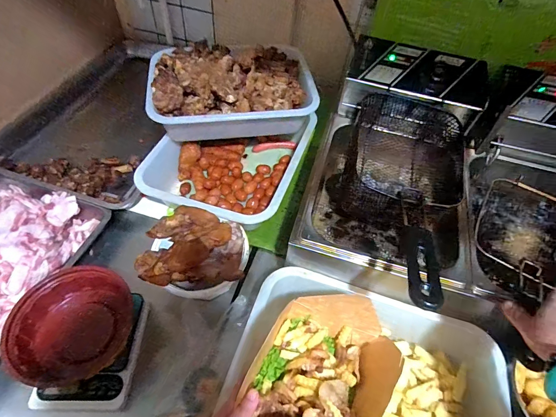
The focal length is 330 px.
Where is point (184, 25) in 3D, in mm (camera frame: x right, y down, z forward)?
(-284, -553, 1004)

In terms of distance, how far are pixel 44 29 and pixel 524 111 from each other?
1073 millimetres

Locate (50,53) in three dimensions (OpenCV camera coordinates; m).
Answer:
(-0.583, -0.398, 0.850)

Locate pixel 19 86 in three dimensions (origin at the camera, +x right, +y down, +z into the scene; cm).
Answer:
(-62.7, -29.7, 80.4)

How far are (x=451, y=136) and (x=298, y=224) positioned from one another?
1.143 feet

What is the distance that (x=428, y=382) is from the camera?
1.682 feet

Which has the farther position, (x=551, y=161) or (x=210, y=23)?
(x=210, y=23)

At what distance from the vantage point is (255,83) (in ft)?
2.379

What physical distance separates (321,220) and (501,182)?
15.74 inches

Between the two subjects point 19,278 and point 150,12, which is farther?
point 150,12

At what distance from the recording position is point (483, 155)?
2.155 ft

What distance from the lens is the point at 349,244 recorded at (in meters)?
0.619

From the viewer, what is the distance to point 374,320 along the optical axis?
19.20 inches

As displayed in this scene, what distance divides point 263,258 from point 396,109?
1.297 feet

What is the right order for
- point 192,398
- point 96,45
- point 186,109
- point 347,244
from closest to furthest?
1. point 192,398
2. point 347,244
3. point 186,109
4. point 96,45

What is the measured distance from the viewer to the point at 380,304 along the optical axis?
56.4 cm

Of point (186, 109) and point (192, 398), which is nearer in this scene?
point (192, 398)

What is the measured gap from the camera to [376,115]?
652 mm

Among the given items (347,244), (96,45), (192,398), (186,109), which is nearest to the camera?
(192,398)

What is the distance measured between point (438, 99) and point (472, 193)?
0.224 m

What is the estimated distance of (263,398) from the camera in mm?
424

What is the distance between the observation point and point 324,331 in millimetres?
506

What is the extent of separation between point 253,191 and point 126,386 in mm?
431
